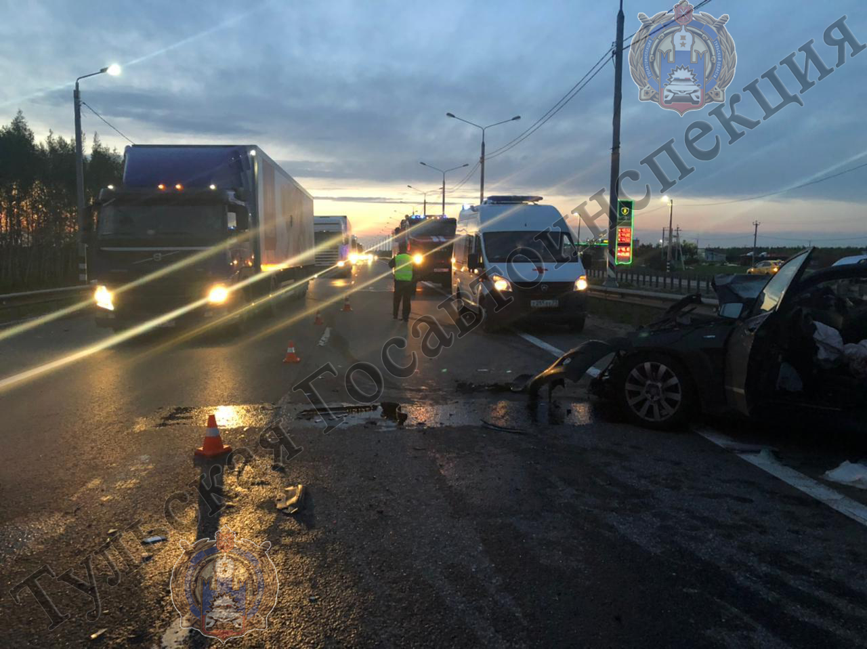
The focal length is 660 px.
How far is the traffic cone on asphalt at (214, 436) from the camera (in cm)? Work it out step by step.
Edges: (211, 413), (211, 457)
True span ≈ 34.1 cm
Span in the image = 457 − 413 = 44 px
Distance from the camera = focal length × true span ÷ span in the image = 660 × 34.1 ÷ 44 = 511.5 cm
